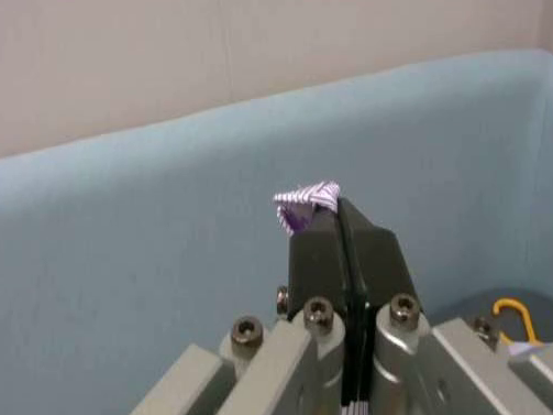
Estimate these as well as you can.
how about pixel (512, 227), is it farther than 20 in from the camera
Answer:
yes
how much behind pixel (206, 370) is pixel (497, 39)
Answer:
27.5 in
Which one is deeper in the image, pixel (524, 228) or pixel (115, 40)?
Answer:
pixel (524, 228)
